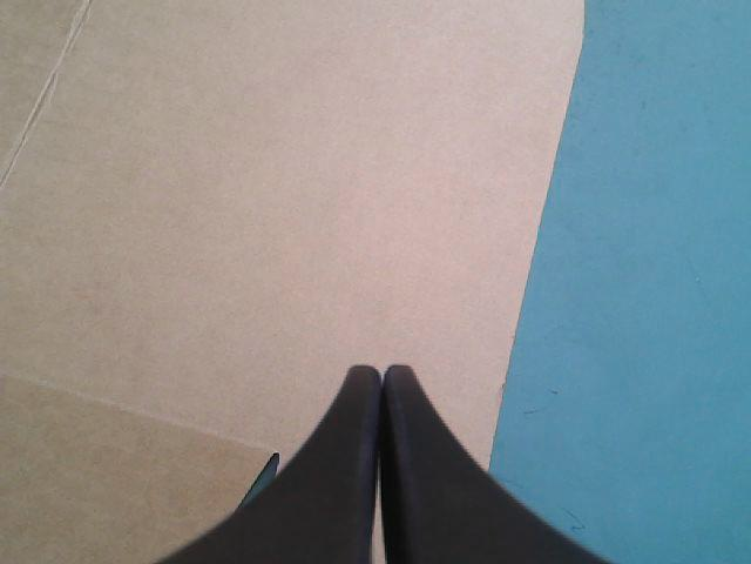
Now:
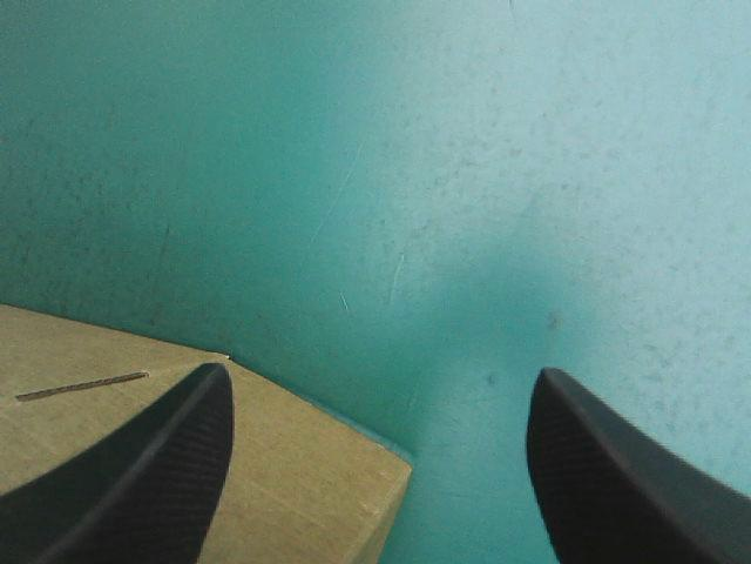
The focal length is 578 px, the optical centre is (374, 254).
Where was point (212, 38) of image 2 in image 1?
out of view
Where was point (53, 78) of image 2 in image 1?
out of view
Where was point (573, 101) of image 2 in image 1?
out of view
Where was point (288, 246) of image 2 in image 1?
out of view
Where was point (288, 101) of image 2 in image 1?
out of view
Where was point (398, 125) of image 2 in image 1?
out of view
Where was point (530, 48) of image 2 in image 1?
out of view
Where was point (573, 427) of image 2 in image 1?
on the gripper
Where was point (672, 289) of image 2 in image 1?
out of view
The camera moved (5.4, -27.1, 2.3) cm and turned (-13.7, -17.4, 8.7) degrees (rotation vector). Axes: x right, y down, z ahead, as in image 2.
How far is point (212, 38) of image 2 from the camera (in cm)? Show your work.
Match in image 1: out of view, so can't triangulate
Estimated depth: about 29.4 cm
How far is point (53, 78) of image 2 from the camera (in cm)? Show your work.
Match in image 1: out of view, so can't triangulate
Estimated depth: about 31.8 cm
